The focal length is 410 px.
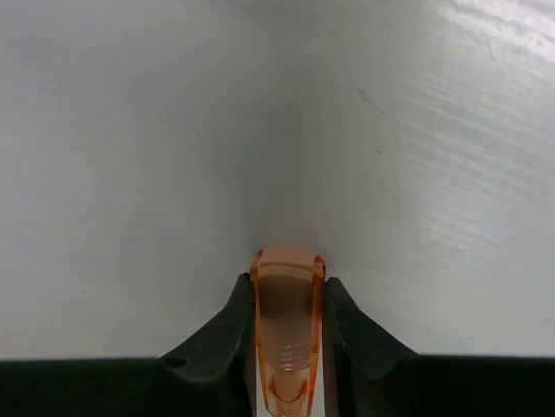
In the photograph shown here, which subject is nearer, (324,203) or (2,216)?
(324,203)

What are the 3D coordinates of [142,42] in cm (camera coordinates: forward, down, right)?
(13.5, -5.3, -4.3)

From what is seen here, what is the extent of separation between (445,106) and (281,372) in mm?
108

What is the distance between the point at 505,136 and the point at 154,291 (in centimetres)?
15.6

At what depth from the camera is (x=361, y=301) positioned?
0.543 feet

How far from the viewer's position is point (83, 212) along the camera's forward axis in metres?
0.176

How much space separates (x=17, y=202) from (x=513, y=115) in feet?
0.644

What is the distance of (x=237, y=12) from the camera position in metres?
0.124

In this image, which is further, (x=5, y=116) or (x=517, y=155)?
(x=5, y=116)

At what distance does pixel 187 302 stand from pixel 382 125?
0.388ft

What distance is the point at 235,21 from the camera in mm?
125

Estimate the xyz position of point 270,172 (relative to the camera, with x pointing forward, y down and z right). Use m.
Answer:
(0.147, -0.013, -0.002)

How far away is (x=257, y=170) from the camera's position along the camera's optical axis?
5.82 inches

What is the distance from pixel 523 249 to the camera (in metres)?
0.138

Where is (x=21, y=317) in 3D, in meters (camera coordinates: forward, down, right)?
(0.221, 0.058, -0.137)

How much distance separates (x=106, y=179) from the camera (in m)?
0.165

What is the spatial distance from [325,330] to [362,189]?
0.211ft

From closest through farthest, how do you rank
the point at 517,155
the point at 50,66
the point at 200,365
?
the point at 200,365, the point at 517,155, the point at 50,66

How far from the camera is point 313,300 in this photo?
5.50 inches

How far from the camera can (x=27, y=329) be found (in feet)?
0.740

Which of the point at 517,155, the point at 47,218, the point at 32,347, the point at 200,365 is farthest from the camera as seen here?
the point at 32,347

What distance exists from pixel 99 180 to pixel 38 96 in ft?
0.118

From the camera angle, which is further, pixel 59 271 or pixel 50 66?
pixel 59 271
